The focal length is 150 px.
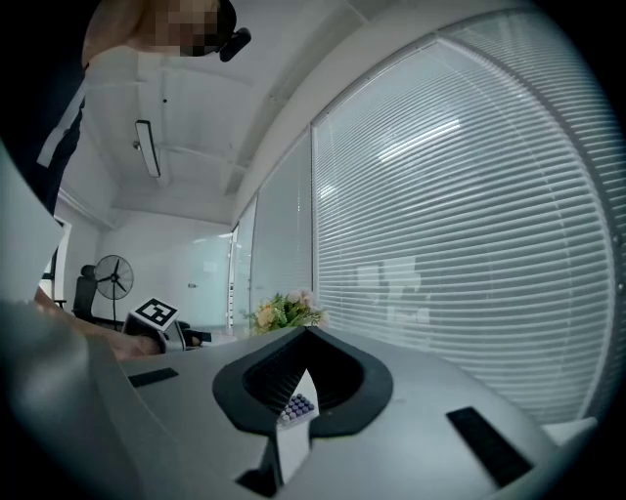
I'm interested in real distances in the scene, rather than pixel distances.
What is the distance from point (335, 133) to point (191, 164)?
8.967 feet

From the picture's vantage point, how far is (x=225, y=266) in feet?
8.599

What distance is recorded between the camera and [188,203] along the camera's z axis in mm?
2360

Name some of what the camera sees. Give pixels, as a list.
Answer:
- standing fan (114, 280)

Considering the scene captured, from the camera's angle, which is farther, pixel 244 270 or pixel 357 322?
pixel 244 270

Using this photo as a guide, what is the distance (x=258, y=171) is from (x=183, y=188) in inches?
80.66

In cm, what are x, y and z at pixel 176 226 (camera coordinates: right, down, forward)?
(-259.1, -46.8, 218.6)

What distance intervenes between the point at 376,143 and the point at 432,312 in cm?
63.9

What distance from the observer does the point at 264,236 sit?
130.4cm

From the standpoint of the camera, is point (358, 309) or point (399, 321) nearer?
point (399, 321)

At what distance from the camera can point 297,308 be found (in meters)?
0.428

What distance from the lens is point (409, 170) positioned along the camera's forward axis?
1.318 feet

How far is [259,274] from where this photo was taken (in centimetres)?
131.8

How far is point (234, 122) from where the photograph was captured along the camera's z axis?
146.9 centimetres

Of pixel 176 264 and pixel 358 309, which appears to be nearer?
pixel 358 309

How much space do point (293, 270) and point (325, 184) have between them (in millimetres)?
522

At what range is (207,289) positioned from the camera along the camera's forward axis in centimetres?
234.2

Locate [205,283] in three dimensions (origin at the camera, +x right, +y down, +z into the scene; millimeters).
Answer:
(-1982, 608, 2339)
